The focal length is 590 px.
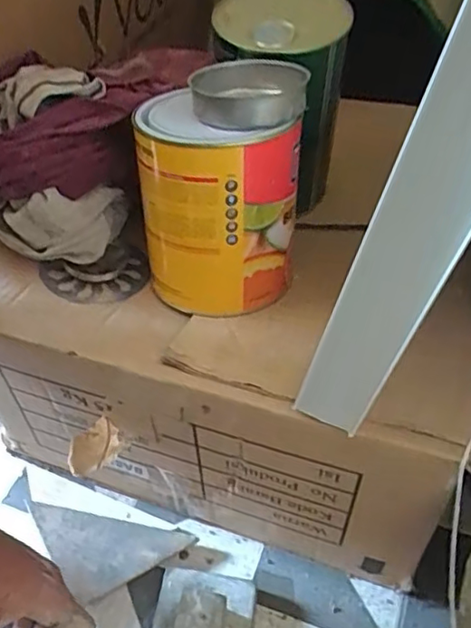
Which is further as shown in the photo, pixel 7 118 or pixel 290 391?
pixel 7 118

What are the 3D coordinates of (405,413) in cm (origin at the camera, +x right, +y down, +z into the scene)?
(9.9, 5.8, 35.1)

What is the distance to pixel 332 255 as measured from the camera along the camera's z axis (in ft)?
1.663

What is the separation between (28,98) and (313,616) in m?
0.448

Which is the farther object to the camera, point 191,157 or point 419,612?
point 419,612

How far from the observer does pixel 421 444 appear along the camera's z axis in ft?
1.116

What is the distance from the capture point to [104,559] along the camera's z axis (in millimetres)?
497

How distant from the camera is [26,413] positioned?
49.2 centimetres

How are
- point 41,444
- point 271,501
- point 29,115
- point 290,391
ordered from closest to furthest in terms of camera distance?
point 290,391, point 29,115, point 271,501, point 41,444

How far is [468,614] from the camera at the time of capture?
0.998 feet

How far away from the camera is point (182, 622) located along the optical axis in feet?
1.410

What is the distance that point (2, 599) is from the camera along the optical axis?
0.369m

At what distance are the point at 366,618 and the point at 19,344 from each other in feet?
1.154

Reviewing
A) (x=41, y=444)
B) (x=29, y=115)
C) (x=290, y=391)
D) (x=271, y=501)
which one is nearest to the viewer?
(x=290, y=391)

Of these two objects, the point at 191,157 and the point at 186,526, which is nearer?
the point at 191,157

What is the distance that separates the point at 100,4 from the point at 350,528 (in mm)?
526

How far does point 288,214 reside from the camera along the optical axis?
16.33 inches

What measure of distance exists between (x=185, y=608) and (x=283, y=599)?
9.4 centimetres

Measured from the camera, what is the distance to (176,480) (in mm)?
481

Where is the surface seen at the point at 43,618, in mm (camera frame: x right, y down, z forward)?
(-132, 208, 385)

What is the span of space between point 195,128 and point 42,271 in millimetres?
169

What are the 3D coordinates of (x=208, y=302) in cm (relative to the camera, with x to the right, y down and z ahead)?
(-2.0, -0.8, 42.9)

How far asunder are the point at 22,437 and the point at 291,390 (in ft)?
0.962
